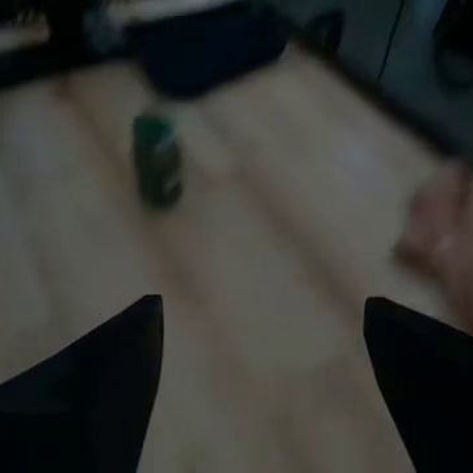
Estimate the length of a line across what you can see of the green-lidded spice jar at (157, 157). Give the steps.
Physical size ≈ 4.9 cm
Edge pixels: (134, 162), (180, 154)
Size in the image = √((180 - 134)² + (162 - 154)²) = 47 px
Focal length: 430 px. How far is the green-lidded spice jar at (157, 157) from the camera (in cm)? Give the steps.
Distance = focal length × physical size / size in the image = 430 × 4.9 / 47 = 44.8 cm
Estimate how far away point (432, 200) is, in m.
0.508
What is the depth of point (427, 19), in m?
2.680
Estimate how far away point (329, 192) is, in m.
0.538
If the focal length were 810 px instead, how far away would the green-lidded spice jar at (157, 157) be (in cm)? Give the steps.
Distance = focal length × physical size / size in the image = 810 × 4.9 / 47 = 84.4 cm
